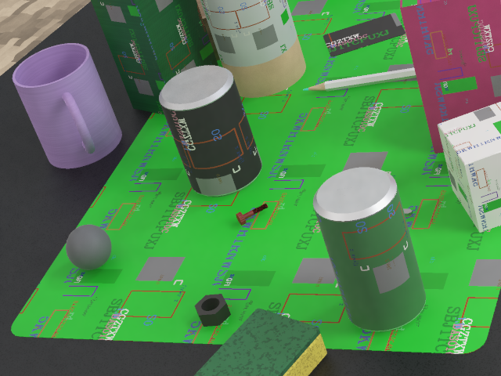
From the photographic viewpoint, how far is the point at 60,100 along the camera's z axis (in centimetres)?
131.4

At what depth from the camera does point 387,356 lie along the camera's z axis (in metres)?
0.997

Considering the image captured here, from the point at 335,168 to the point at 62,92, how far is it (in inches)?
11.78

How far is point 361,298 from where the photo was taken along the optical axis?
3.277ft

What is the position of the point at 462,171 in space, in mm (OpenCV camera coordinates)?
(177, -14, 1065)

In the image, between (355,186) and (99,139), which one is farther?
(99,139)

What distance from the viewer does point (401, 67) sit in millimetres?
1340

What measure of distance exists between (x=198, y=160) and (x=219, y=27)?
188 millimetres

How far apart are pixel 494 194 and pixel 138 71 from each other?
0.469 m

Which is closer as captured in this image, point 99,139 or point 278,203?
point 278,203

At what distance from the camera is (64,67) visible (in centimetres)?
138.6

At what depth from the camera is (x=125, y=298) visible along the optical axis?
1151 mm

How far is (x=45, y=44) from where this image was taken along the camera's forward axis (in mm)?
1633

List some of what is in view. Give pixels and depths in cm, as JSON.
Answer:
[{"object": "mug", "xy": [67, 105], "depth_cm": 129.5}]

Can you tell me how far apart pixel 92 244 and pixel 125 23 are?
0.915ft

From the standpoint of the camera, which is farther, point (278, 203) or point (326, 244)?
point (278, 203)

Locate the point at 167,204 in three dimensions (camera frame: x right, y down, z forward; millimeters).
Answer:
(-81, 17, 1255)

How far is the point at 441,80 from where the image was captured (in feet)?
3.769
